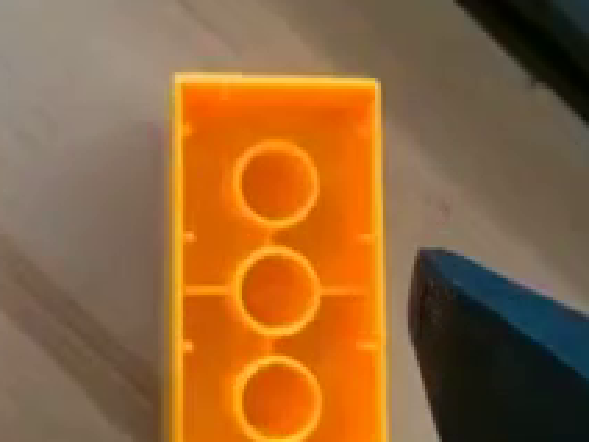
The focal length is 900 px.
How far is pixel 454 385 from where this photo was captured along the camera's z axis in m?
0.101

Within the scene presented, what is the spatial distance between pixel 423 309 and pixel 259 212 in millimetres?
37

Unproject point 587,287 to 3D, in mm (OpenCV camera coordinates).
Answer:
(51, 11, 174)

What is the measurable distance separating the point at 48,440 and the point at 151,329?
0.025m

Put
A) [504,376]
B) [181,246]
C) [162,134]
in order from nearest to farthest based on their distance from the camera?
1. [504,376]
2. [181,246]
3. [162,134]

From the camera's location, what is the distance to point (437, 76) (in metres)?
0.169

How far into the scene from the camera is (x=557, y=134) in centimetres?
17.4

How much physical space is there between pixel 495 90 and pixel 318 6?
0.036m

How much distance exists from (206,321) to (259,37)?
0.054 meters

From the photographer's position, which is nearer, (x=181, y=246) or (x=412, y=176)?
(x=181, y=246)

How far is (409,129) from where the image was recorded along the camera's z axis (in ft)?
0.548

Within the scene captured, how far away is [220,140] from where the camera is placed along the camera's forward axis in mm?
136

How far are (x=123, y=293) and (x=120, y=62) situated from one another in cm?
4.0

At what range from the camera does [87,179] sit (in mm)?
152

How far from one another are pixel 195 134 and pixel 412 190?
0.156 ft

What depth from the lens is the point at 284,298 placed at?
0.138m

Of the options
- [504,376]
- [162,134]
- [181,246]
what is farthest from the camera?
[162,134]

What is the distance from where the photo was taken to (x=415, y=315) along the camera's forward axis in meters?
0.112

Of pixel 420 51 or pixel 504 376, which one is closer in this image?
pixel 504 376

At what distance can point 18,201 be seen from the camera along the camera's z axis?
149mm

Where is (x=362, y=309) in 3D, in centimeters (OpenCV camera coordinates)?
(0.9, 1.3, 14.0)

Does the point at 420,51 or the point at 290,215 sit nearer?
the point at 290,215

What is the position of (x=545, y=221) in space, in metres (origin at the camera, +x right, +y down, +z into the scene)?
(0.044, -0.001, 0.172)
